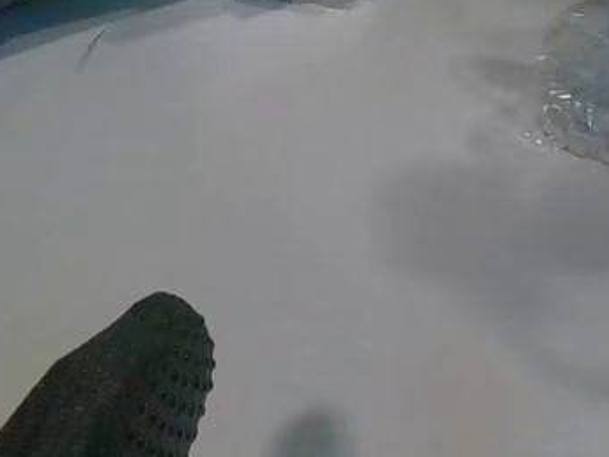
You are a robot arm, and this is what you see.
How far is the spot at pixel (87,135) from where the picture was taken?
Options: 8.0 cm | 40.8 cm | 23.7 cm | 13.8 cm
23.7 cm
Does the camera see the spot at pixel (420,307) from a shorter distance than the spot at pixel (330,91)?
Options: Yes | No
Yes
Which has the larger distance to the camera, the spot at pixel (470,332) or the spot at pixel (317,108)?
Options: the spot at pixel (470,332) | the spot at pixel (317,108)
the spot at pixel (317,108)
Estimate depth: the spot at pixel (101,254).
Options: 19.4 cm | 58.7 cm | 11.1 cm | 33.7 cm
19.4 cm
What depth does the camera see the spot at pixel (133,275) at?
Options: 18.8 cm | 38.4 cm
18.8 cm
